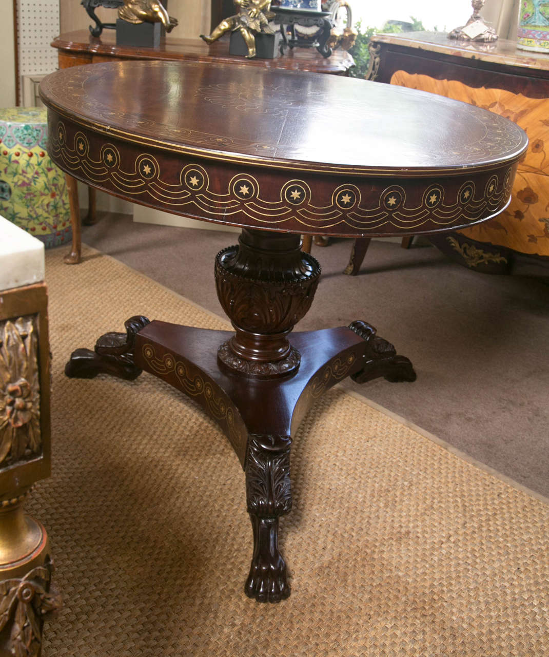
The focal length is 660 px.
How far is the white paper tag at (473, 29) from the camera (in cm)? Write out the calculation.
Edge pixels: (465, 35), (484, 23)
Actual size: about 8.0 cm
Size in the image = sqrt((484 - 465)^2 + (35 - 23)^2) = 22 px
Depth = focal length * actual size / size in the image = 660 * 8.0 / 22 = 240.0 cm
